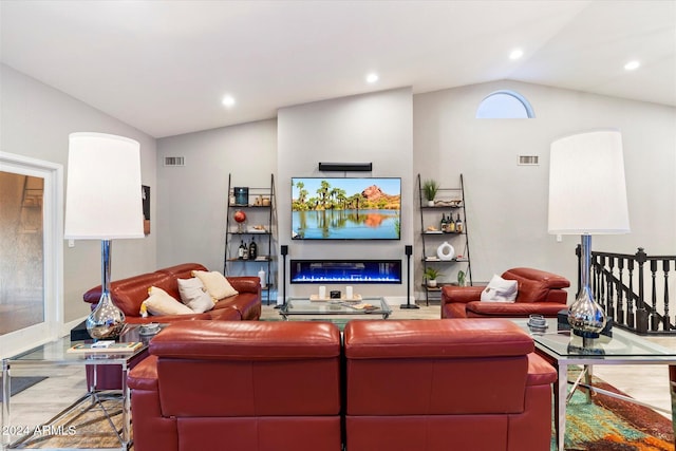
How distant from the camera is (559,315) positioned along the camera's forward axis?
8.05ft

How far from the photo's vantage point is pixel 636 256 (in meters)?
4.09

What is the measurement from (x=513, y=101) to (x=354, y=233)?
152 inches

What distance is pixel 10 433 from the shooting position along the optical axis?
206 centimetres

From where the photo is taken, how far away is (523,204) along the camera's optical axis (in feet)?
20.8

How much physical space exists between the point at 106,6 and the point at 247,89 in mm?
2196

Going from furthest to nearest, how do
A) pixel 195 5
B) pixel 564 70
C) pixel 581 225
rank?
pixel 564 70
pixel 195 5
pixel 581 225

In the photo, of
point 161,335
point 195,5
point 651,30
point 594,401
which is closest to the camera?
point 161,335

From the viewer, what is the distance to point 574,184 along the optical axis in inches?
79.0

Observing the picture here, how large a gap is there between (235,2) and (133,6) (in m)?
0.79

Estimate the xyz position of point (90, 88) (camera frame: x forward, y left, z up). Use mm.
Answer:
(4074, 2811, 1558)

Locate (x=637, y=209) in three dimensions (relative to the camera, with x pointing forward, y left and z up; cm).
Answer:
(632, -527, 28)

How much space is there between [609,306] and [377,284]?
3101mm

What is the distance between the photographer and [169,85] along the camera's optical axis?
4.36 meters

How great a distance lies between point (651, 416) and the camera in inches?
92.2

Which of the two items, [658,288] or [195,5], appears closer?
[195,5]

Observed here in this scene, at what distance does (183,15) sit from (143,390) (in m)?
2.98

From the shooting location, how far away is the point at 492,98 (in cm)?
653

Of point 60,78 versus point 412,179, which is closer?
point 60,78

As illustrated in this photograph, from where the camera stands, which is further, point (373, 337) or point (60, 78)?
point (60, 78)

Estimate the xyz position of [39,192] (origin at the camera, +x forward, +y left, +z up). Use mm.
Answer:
(3873, 3219, 353)

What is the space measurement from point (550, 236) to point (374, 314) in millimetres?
4135

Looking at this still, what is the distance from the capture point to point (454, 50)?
15.9 ft
